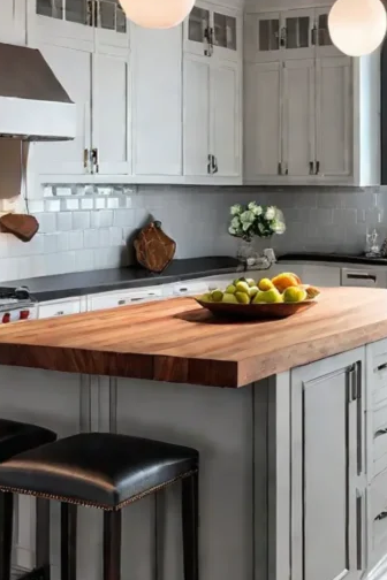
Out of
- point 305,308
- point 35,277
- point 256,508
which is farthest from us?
point 35,277

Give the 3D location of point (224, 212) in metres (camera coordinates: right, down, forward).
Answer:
(0.24, -0.60, 7.39)

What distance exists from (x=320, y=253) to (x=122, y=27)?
2.16m

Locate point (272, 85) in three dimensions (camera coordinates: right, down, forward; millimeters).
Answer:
(564, -1458, 6814)

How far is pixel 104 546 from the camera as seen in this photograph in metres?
2.14

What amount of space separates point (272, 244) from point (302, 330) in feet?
15.2

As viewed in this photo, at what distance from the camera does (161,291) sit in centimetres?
571

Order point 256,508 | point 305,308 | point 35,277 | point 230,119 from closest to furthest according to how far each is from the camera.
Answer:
1. point 256,508
2. point 305,308
3. point 35,277
4. point 230,119

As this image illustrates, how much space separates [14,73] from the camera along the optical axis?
4.65 m

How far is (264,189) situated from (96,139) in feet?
7.26

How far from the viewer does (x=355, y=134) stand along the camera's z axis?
6485mm

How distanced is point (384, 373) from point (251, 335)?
2.27 feet

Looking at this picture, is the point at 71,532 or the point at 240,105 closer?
the point at 71,532

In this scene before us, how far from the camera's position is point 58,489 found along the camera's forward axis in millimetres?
2217

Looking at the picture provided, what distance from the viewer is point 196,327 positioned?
2.86 m

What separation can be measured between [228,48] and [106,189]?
1.42m

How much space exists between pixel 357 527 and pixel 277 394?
760 mm

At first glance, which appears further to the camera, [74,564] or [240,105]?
[240,105]

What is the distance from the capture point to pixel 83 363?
96.0 inches

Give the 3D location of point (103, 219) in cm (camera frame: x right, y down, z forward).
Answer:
(-58, -46, 620)

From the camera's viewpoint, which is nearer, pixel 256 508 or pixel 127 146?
pixel 256 508

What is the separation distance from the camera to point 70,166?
5.35m

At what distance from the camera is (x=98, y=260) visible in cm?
616
